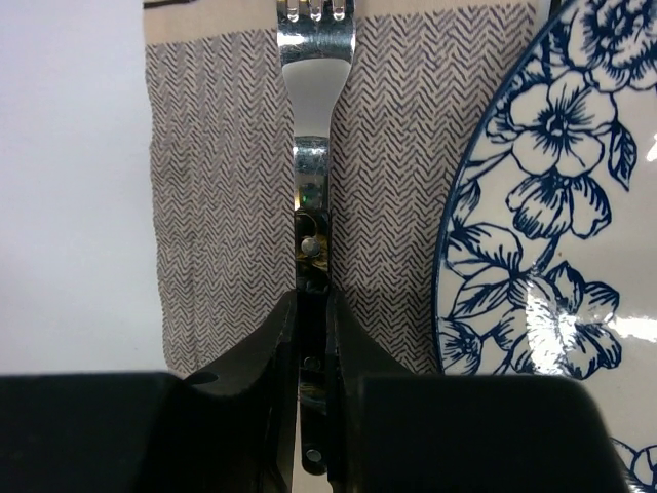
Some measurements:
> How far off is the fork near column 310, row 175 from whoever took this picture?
~13.6 cm
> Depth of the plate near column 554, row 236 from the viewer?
~12.0 cm
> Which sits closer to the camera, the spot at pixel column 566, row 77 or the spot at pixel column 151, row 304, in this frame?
The spot at pixel column 566, row 77
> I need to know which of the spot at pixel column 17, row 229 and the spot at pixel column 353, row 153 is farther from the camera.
The spot at pixel column 17, row 229
